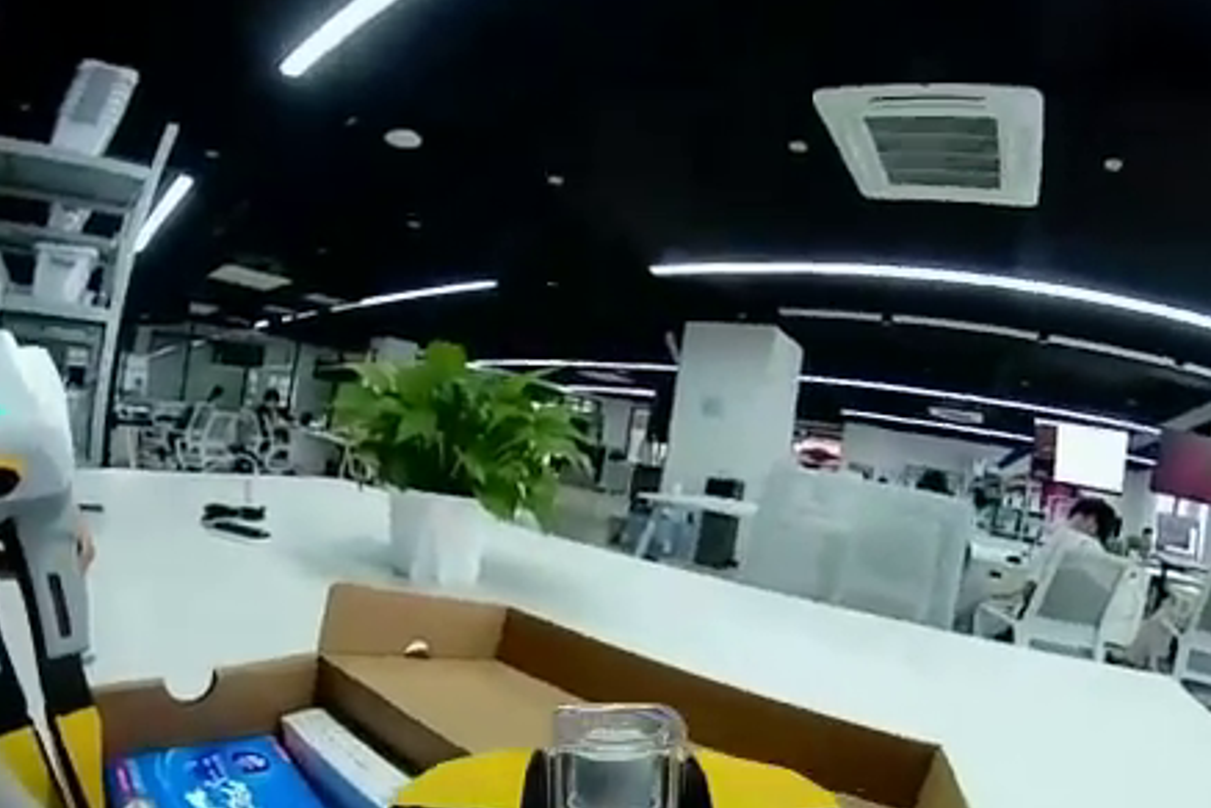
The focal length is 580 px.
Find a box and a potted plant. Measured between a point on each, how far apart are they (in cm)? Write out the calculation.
Box: pixel (440, 676), depth ~ 31.0 cm
Potted plant: pixel (457, 438), depth ~ 75.3 cm
Gap across the image ~ 19.8 cm
Depth gap = 75.3 - 31.0 = 44.3 cm
Distance = sqrt(gap across the image**2 + depth gap**2) = sqrt(19.8**2 + 44.3**2) = 48.5 cm
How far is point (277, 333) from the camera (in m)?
4.95
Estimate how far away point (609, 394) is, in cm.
522.8
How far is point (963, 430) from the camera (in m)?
4.43
